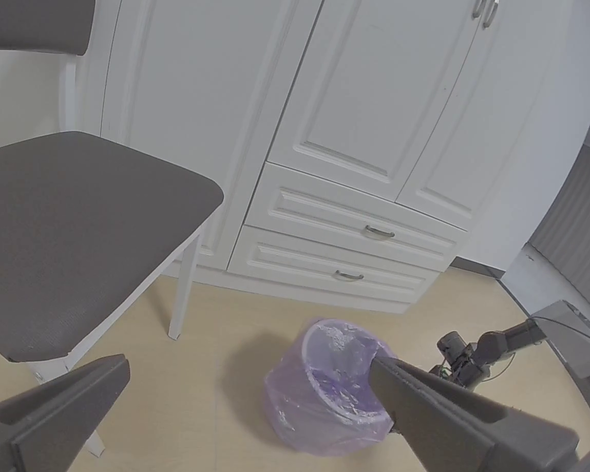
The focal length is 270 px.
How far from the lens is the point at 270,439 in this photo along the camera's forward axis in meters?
0.51

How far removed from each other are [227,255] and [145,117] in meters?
0.44

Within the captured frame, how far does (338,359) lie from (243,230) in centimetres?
40.7

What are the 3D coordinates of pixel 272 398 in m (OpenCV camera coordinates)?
(-0.032, 0.301, 0.448)

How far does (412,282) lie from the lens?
1.00m

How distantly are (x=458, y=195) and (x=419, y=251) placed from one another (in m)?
0.23

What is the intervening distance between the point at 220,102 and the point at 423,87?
49.9 centimetres

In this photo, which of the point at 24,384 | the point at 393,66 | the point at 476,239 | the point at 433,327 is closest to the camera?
the point at 24,384

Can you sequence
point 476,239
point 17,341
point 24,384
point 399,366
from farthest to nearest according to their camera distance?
point 476,239 → point 24,384 → point 17,341 → point 399,366

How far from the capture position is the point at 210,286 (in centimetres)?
82.6

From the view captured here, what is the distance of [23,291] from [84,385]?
0.17 metres

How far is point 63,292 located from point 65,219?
104mm

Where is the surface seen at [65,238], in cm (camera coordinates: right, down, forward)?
(-21.8, 0.3, 19.8)

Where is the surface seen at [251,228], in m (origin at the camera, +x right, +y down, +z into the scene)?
(-0.117, -0.020, 0.725)

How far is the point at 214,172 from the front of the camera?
61.3 cm

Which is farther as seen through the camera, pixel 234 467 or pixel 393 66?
pixel 393 66

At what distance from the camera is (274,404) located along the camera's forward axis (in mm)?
441

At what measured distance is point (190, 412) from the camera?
48.9cm

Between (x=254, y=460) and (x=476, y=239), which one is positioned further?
(x=476, y=239)

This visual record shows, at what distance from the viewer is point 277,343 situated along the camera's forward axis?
2.482ft

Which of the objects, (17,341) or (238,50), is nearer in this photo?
(17,341)

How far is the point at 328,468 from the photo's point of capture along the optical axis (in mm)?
502

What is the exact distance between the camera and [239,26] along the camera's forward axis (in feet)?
1.45
